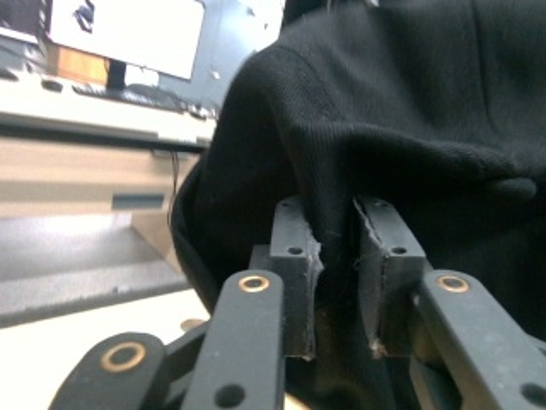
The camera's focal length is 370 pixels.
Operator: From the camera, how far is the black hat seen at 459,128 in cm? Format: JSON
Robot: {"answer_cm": 15.0}
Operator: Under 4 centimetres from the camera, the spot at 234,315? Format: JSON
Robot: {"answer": false}
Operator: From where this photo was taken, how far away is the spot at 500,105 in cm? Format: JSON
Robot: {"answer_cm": 15.5}
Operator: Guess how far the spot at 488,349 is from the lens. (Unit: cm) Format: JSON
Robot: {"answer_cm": 5.3}
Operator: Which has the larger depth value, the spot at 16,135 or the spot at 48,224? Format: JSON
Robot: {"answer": "spot at 48,224"}
